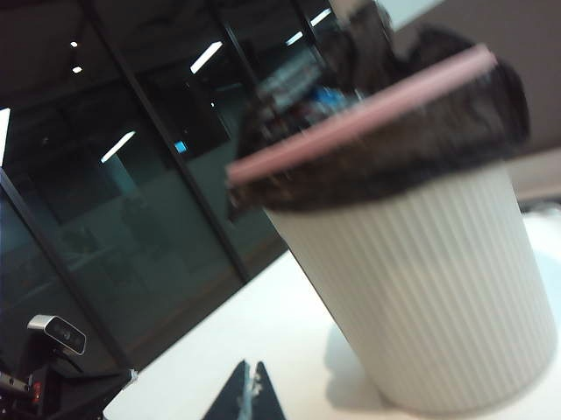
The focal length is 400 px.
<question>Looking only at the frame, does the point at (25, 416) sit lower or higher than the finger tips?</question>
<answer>lower</answer>
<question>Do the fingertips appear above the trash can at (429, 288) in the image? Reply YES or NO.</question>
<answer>NO</answer>
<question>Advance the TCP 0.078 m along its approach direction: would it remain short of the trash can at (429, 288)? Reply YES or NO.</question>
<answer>YES</answer>
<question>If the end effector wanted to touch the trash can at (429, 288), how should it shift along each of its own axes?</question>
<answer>right 11.0 cm, down 12.0 cm and forward 15.8 cm</answer>
